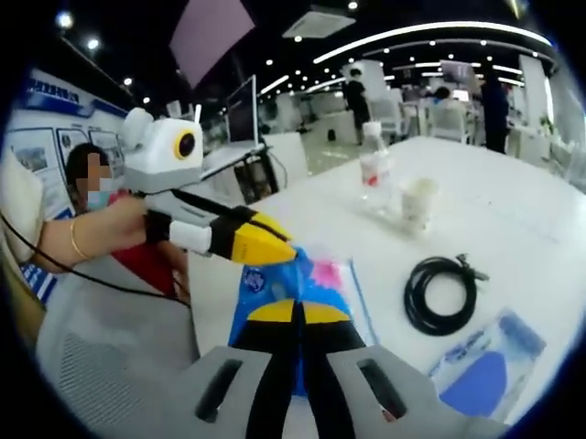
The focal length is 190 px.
whats closer to the camera point (250, 88) or point (379, 272)
Options: point (379, 272) | point (250, 88)
point (379, 272)
Would point (357, 77) be more than 500 cm from the camera in this shot?
Options: Yes | No
No
Find the distance between point (380, 136) and the camera.
Options: 62.9 cm | 29.9 cm
29.9 cm
Estimate the camera's range to point (204, 289).
Options: 20.0 cm | 29.6 cm
29.6 cm
From this vantage point, how far off is point (244, 155)?
Options: 26.5 cm | 56.6 cm | 121.2 cm | 12.4 cm
56.6 cm
How far away does point (338, 170) sit from the point where this was shot?
Options: 63.5 cm | 34.2 cm
63.5 cm
I'm wondering how far point (338, 170) is from point (380, 136).
Options: 33.7 cm | 128.4 cm | 65.8 cm
33.7 cm
